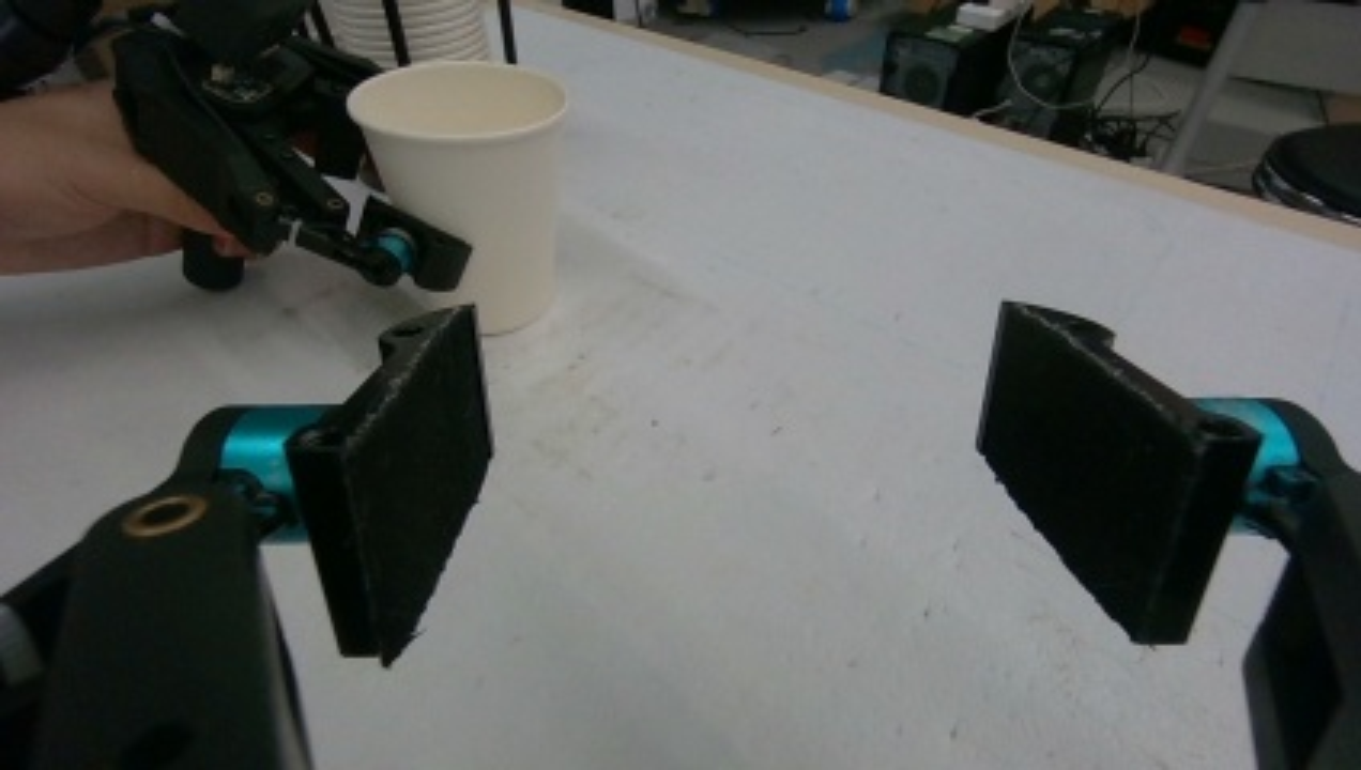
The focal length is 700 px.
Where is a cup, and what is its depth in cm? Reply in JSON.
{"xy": [467, 194], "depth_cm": 24.9}
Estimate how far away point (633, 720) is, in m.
0.18
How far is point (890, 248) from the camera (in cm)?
33.9
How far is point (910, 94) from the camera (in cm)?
149.5
